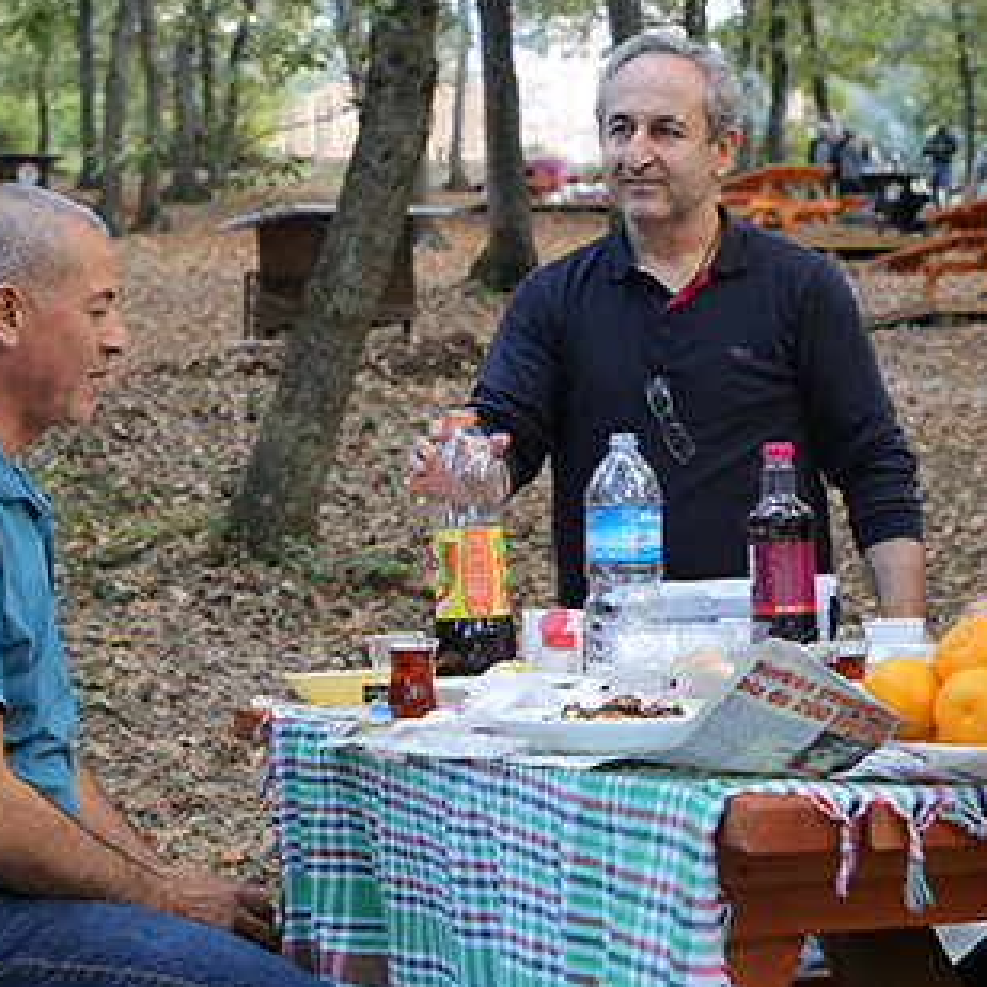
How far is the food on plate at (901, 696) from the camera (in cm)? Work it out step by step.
Endpoints: (900, 655), (900, 740)
Physical span ≈ 10.6 cm
Span in pixels = 740 - 655 = 85 px
Focal length ≈ 1840 px
Depth = focal length × physical span / span in pixels = 1840 × 10.6 / 85 = 229.5 cm
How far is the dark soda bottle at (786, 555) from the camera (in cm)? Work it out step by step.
Endpoints: (778, 442), (784, 638)
Physical span ≈ 33.8 cm
Span in pixels = √((784 - 778)² + (638 - 442)²) = 196 px
Depth = focal length × physical span / span in pixels = 1840 × 33.8 / 196 = 317.3 cm
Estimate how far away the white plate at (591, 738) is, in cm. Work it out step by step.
Endpoints: (491, 725), (689, 727)
Physical span ≈ 24.2 cm
Span in pixels = √((689 - 491)² + (727 - 725)²) = 198 px
Depth = focal length × physical span / span in pixels = 1840 × 24.2 / 198 = 224.9 cm
